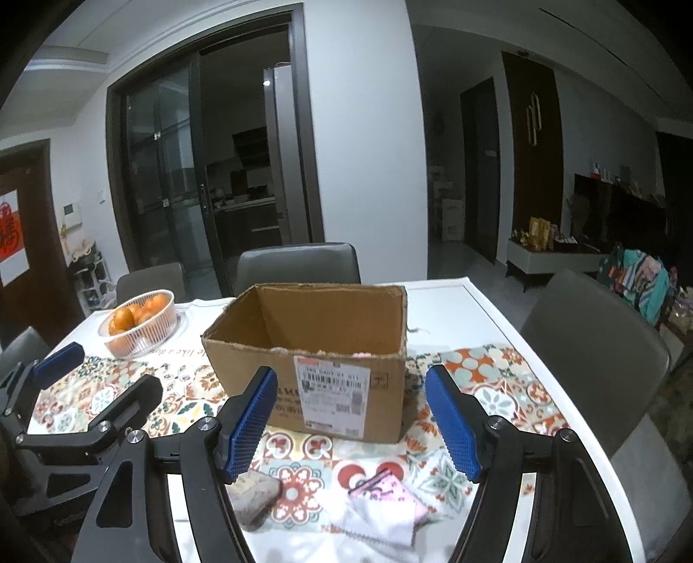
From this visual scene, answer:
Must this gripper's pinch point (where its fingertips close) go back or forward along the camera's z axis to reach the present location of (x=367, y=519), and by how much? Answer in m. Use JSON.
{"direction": "forward", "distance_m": 0.065}

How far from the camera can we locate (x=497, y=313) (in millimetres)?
526

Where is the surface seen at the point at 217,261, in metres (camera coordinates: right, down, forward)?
(-0.901, -0.248, 1.637)

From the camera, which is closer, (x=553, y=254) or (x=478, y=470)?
(x=478, y=470)

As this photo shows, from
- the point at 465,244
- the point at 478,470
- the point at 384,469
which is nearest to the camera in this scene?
the point at 478,470

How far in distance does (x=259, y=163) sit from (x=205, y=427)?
380.9 cm

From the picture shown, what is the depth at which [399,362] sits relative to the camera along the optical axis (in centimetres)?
22.7

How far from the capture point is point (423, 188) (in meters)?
1.351

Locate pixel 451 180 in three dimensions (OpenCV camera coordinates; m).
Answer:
(1.395, -1.619, 3.240)

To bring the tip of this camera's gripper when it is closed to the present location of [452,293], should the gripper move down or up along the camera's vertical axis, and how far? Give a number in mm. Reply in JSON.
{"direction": "up", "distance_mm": 49}

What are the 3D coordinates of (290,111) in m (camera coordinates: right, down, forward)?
(-0.353, -1.095, 1.262)

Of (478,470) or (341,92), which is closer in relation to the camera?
(478,470)

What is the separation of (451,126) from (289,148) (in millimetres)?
2671

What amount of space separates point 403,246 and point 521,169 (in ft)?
5.218

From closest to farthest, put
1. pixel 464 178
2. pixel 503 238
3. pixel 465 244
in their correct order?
pixel 503 238 → pixel 464 178 → pixel 465 244

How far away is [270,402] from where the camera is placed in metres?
0.107

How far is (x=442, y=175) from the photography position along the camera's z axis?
3.297 m

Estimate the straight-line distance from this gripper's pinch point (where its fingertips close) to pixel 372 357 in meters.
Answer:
0.103

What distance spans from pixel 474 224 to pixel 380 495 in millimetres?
3517

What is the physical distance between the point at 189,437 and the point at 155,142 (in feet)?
6.818

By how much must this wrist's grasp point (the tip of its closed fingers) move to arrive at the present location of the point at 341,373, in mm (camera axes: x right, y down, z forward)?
(-10, 34, 116)

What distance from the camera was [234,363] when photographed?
0.276 metres

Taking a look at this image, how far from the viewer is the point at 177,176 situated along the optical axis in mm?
1375

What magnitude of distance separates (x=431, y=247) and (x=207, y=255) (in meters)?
2.643

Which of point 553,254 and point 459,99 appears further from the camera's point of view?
point 459,99

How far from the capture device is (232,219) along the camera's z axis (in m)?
3.233

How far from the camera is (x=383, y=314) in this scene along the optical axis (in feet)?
1.218
